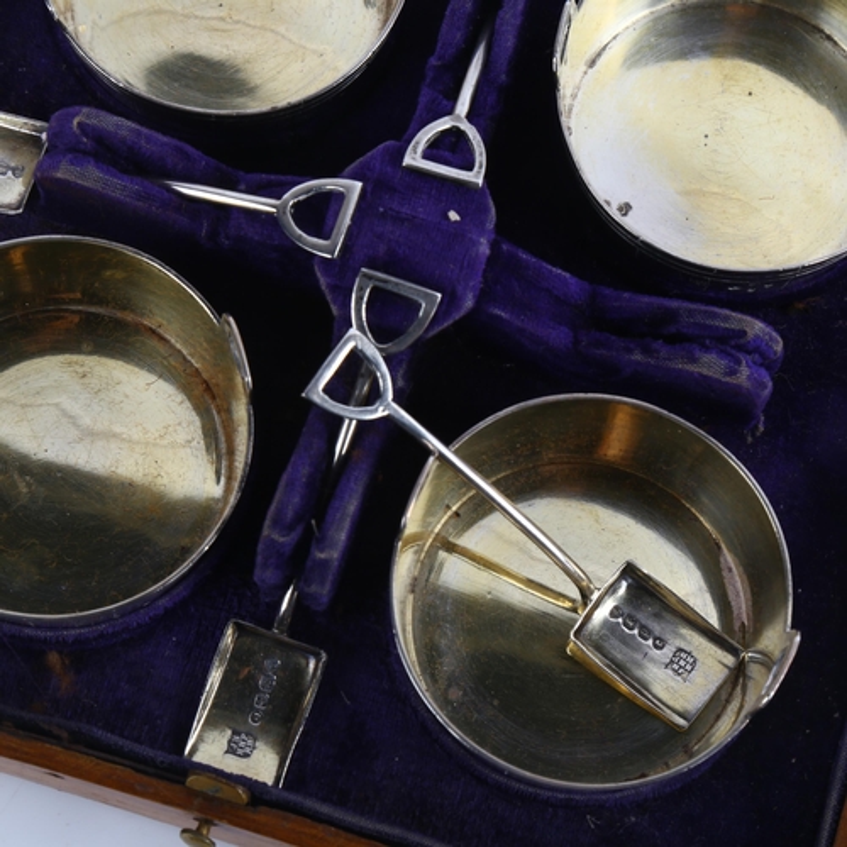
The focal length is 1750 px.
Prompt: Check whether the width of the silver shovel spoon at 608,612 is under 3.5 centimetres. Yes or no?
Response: Yes

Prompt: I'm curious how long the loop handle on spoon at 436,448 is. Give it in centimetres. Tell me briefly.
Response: Estimated 5 centimetres.

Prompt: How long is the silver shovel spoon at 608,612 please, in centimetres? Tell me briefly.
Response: Around 7 centimetres long.

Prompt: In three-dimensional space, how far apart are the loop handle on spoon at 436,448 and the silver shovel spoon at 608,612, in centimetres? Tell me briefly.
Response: About 4 centimetres apart.

